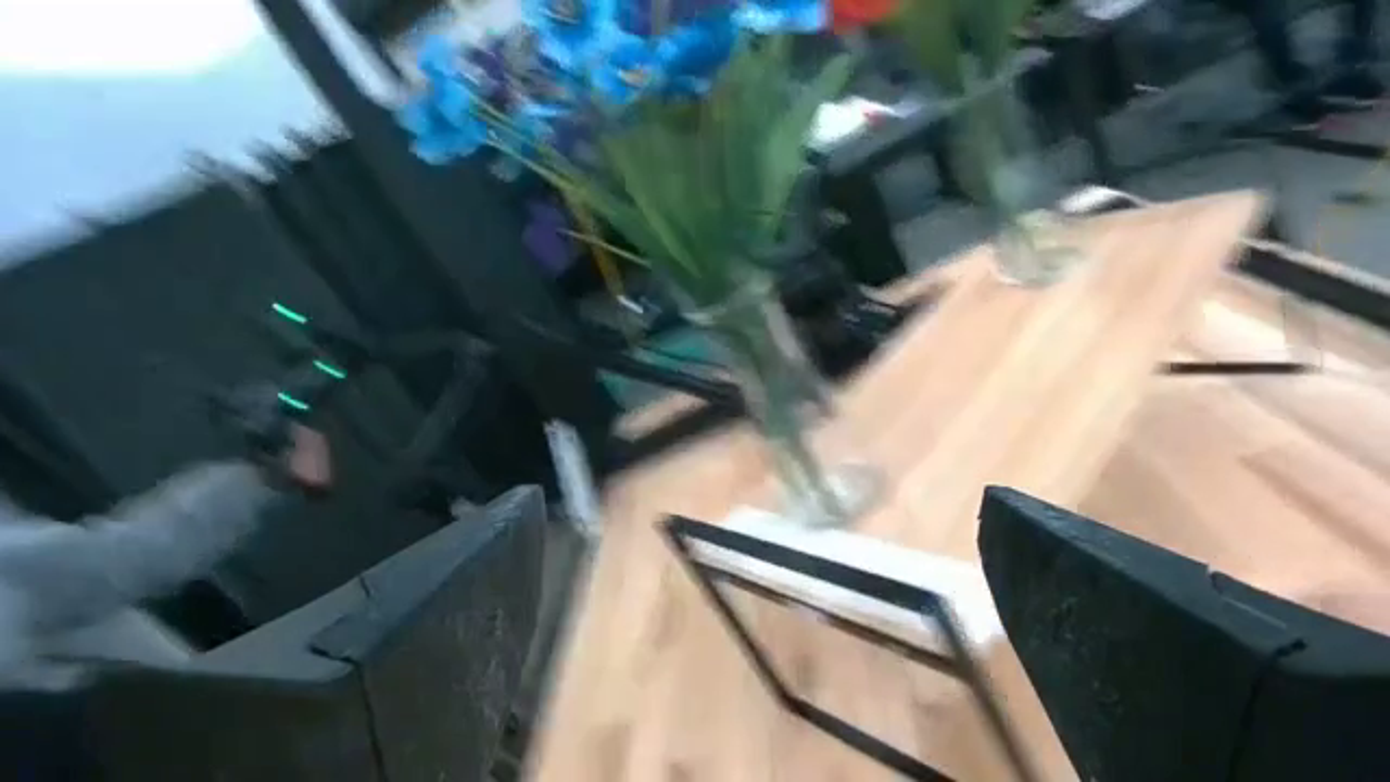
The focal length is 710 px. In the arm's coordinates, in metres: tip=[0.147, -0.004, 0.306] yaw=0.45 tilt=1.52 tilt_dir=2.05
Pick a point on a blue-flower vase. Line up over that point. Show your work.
Blue-flower vase: pixel (787, 424)
Going straight down, the gripper lands: below the picture
Gap right in the picture ≈ -0.028 m
Gap up in the picture ≈ 0.255 m
Picture right, in the arm's axes = (cos(yaw), sin(yaw)) = (cos(0.45), sin(0.45)) = (0.900, 0.435)
Picture up, in the arm's axes = (-sin(yaw), cos(yaw)) = (-0.435, 0.900)
Move = gap right × picture right + gap up × picture up = -0.028 × (0.900, 0.435) + 0.255 × (-0.435, 0.900) = (-0.136, 0.217) m
Target = tip + move = (0.147, -0.004) + (-0.136, 0.217) = (0.011, 0.213) m
Length of the move = √((-0.136)² + 0.217²) = 0.256 m
Lined up before the move (within 0.02 m)? 0.256 ≥ 0.02, so no
